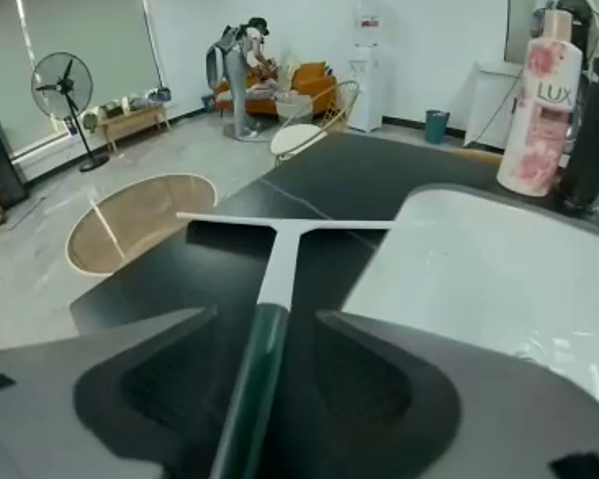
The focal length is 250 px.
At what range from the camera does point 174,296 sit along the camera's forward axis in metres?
0.267

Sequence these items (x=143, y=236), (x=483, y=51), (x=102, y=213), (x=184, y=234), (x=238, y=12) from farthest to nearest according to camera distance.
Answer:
(x=238, y=12)
(x=483, y=51)
(x=143, y=236)
(x=102, y=213)
(x=184, y=234)

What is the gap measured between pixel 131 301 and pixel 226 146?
242.2 cm

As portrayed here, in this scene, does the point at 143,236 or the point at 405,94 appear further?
the point at 405,94

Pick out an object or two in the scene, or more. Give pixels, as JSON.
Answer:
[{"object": "handle", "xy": [257, 332]}]

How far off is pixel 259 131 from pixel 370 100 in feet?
4.207

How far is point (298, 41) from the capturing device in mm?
2526

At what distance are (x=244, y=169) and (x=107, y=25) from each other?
3.078m

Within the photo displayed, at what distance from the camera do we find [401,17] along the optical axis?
69.99 inches

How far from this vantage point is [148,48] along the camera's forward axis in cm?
253.2

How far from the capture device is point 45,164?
2.123 metres

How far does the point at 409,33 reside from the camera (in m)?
1.851

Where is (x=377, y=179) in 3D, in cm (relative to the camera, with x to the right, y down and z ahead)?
(13.8, -10.3, 41.9)

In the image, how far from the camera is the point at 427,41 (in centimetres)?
182.0

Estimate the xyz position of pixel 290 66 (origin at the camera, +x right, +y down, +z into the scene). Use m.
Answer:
(-0.072, -2.141, 2.593)

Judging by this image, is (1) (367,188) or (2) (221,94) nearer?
(1) (367,188)

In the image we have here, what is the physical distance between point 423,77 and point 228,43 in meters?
2.036

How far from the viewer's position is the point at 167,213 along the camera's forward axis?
3.693ft
